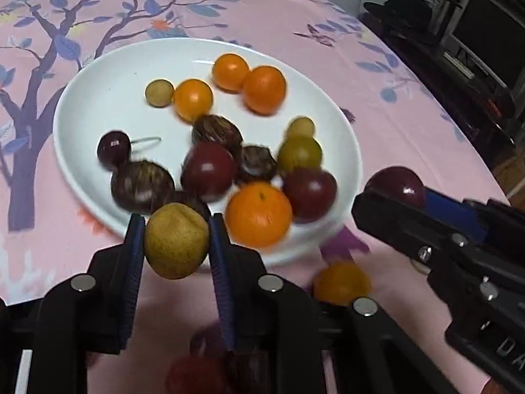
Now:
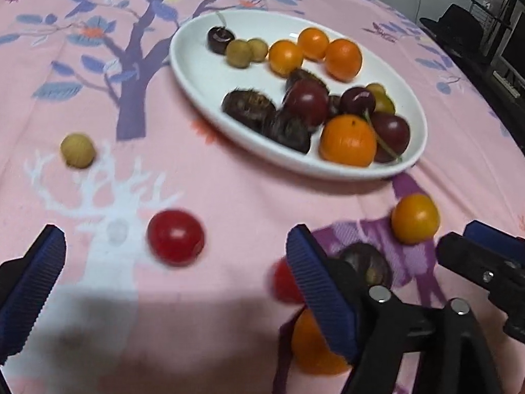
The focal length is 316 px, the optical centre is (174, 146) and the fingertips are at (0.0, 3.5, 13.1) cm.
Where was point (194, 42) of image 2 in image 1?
[82, 100]
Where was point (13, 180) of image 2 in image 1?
out of view
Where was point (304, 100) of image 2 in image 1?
[204, 170]
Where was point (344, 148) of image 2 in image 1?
[250, 227]
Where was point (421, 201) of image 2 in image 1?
[347, 273]
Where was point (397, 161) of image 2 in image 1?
[321, 224]
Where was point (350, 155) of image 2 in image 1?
[258, 235]
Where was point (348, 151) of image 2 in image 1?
[256, 231]
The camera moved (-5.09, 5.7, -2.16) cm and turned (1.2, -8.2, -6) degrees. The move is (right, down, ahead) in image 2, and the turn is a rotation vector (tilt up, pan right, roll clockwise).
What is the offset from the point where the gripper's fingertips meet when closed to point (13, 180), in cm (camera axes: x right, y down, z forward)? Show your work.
In image 1: out of view, so can't triangulate
Depth by eye ≈ 19.3 cm
Right of the camera ≈ -10.9 cm
Down from the camera ≈ 2.3 cm
Offset = (right, down, depth) - fingertips = (-10.9, 2.3, 19.3) - (0.0, 3.5, 13.1) = (-10.9, -1.2, 6.2) cm
Between the fingers? no
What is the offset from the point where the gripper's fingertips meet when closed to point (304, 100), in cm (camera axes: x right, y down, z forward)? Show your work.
In image 1: (204, 170)
Lens distortion: small
Corrected for the turn = (204, 170) rotated by (-1.2, 8.2, 6) degrees = (247, 183)
Disparity in y = 183 - 100 = 83 px
Pixels from centre = 183 - 146 = 37 px
Depth = (focal length * move down - pixels from centre * move ahead) / disparity = (316 * 5.7 - 37 * (-2.16)) / 83 = (1801.2 - (-79.92)) / 83 = 1881.12 / 83 = 22.7 cm
Right of the camera ≈ 9.9 cm
Down from the camera ≈ -3.5 cm
Offset = (right, down, depth) - fingertips = (9.9, -3.5, 22.7) - (0.0, 3.5, 13.1) = (9.9, -7.0, 9.6) cm
Between the fingers? no
